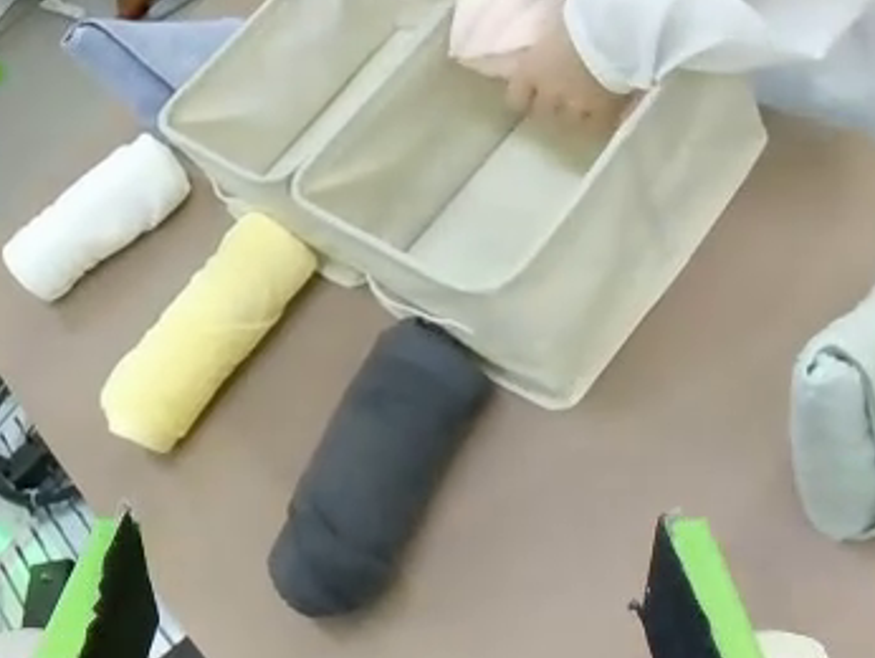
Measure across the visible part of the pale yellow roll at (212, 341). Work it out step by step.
Real span ≈ 7.5 cm
Opposite edges: (168, 306), (239, 363)
Apparent span = √((239 - 168)² + (363 - 306)²) = 91 px
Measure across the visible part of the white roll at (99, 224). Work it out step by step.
Real span ≈ 8.3 cm
Opposite edges: (71, 188), (119, 250)
Apparent span = √((119 - 71)² + (250 - 188)²) = 78 px
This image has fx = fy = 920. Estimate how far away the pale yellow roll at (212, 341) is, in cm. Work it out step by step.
Depth = focal length × real span / apparent span = 920 × 7.5 / 91 = 75.8 cm
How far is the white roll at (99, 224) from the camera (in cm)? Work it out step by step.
Depth = focal length × real span / apparent span = 920 × 8.3 / 78 = 97.9 cm
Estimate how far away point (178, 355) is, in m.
0.73
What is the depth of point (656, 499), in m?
0.54
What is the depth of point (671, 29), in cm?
50.5
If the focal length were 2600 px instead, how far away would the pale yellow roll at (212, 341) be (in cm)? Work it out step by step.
Depth = focal length × real span / apparent span = 2600 × 7.5 / 91 = 214.3 cm
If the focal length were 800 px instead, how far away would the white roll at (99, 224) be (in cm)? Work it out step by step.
Depth = focal length × real span / apparent span = 800 × 8.3 / 78 = 85.1 cm
